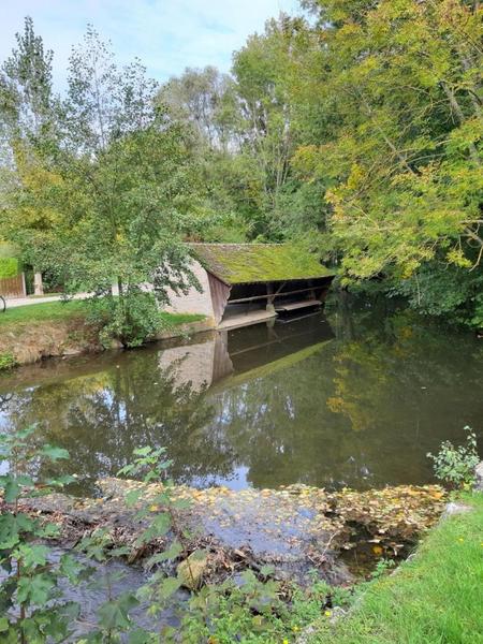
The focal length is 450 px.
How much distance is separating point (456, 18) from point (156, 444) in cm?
1028

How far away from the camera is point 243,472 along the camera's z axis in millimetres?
6273

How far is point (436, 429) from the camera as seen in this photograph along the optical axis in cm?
734

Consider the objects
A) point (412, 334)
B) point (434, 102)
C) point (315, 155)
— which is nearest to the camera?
point (434, 102)

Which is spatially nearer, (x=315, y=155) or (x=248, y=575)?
(x=248, y=575)

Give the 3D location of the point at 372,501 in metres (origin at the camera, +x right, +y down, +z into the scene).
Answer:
(1.50, 2.04, 5.12)

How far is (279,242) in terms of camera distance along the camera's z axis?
101 feet

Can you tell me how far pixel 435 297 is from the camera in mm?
14805

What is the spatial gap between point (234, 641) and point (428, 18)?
1188cm

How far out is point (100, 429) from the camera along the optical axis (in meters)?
7.89

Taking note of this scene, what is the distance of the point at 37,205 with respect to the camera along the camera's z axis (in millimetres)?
12594

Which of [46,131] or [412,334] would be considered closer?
[46,131]

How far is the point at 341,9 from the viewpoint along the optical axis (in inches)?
485

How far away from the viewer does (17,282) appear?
19.4 m

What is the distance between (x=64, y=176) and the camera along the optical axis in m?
12.3

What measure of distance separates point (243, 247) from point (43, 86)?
19.6 meters

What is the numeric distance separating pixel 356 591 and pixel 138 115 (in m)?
13.0

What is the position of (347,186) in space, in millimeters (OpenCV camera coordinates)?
(3002, -3855, 12789)

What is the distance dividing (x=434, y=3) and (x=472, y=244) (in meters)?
6.55

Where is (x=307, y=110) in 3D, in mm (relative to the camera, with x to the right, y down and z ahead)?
(2508, -8053, 17109)

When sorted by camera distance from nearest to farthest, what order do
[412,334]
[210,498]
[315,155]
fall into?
1. [210,498]
2. [315,155]
3. [412,334]

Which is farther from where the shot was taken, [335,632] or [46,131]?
[46,131]

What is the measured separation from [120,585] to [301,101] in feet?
50.8
